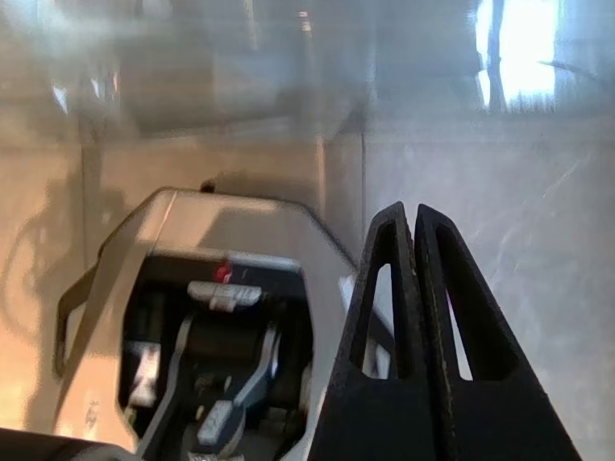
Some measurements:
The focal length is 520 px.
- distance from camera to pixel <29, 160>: 126.9 centimeters
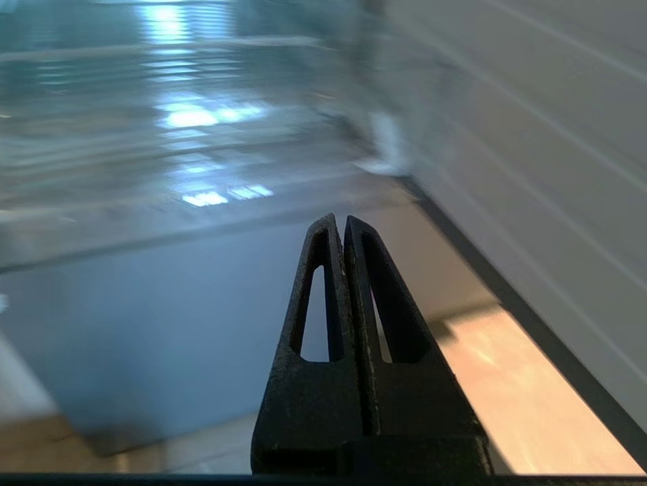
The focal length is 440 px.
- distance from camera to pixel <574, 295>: 40.4 centimeters
